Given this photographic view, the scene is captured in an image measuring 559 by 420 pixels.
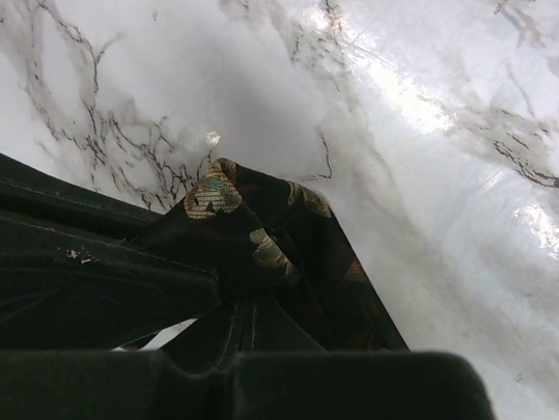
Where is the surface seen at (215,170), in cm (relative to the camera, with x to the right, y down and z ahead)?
(-1.4, -0.9, 8.9)

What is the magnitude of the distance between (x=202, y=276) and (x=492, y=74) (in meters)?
0.101

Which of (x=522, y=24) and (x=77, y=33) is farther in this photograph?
(x=77, y=33)

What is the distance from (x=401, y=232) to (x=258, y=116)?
64 mm

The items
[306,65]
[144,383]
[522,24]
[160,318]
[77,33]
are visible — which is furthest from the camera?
[77,33]

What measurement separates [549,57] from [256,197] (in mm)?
91

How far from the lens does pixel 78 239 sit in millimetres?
76

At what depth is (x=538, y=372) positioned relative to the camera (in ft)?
0.410

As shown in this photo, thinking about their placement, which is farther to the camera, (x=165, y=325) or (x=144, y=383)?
(x=165, y=325)

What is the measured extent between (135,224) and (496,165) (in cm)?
10.4

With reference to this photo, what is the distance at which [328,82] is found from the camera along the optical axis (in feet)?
0.454

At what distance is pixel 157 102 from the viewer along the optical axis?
162 mm

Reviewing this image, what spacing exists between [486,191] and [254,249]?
7.6 centimetres

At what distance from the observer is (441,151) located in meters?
0.129

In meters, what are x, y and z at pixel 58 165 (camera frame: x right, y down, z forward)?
(-0.102, -0.021, 0.184)

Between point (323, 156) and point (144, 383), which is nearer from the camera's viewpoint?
point (144, 383)

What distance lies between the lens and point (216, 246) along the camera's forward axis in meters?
0.092

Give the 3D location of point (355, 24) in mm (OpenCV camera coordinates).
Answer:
(24, -60, 134)

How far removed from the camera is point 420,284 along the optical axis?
13.4 cm

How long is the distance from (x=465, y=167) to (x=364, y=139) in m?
0.032

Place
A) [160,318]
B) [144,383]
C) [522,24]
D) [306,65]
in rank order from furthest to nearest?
[306,65], [522,24], [160,318], [144,383]

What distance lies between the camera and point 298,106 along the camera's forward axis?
0.143 m

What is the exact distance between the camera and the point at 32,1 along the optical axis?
17.9cm
